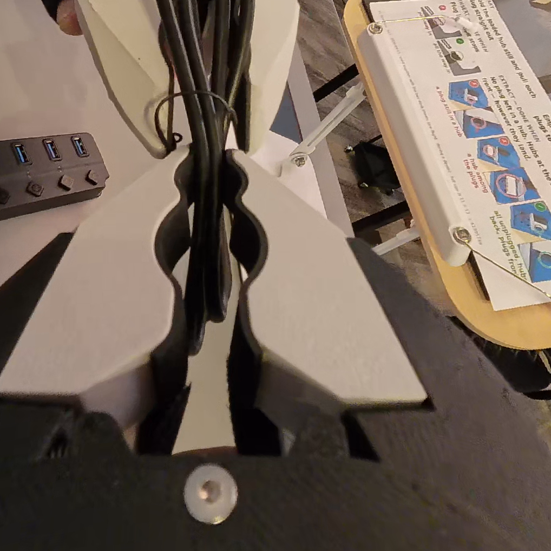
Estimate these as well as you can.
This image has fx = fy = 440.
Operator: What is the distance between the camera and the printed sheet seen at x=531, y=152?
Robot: 35.6 centimetres
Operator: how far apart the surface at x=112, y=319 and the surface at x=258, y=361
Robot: 2.6 centimetres
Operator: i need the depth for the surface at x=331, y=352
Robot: 7.6 centimetres
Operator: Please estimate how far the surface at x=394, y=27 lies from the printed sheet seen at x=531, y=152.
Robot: 15.3 centimetres
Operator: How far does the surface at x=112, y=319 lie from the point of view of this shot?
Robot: 7.4 centimetres
